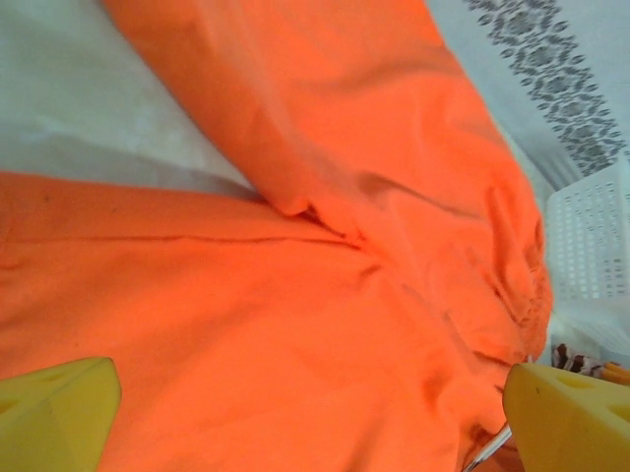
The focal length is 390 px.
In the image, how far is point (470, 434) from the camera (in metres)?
0.344

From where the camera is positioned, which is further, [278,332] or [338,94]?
[338,94]

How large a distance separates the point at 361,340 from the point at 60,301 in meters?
0.184

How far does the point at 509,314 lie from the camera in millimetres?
424

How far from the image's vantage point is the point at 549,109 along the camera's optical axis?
1.777 ft

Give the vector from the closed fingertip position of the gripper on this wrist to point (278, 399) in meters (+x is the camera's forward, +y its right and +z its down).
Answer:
(0.127, -0.018, 0.057)

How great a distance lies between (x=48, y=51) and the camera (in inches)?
6.77

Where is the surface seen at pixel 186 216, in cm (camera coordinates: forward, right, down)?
(18.8, -5.9, -1.1)

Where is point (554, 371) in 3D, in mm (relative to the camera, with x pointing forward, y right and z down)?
(85, 54, 29)

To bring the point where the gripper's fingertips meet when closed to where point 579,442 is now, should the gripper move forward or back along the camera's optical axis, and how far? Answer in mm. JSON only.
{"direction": "back", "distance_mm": 24}

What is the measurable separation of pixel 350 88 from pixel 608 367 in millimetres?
582

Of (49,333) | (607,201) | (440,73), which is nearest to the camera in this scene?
(49,333)

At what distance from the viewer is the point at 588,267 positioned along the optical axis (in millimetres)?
514

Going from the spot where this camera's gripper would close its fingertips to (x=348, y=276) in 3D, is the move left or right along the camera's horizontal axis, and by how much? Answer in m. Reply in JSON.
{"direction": "right", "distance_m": 0.026}

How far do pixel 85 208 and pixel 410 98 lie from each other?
27.7 cm

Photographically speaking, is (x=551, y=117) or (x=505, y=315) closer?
(x=505, y=315)

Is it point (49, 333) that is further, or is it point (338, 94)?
point (338, 94)

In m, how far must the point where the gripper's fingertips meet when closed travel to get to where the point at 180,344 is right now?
0.112

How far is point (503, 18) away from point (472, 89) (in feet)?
0.371

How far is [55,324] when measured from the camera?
0.506 ft

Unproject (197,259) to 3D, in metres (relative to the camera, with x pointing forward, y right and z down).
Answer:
(0.192, -0.055, 0.010)

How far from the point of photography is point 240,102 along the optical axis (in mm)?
214

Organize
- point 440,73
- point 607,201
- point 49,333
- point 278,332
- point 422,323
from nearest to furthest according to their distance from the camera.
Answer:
1. point 49,333
2. point 278,332
3. point 422,323
4. point 440,73
5. point 607,201

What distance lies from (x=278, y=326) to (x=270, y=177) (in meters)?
0.086

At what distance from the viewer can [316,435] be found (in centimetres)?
23.7

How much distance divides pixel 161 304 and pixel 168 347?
0.068ft

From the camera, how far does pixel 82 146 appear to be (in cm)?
17.6
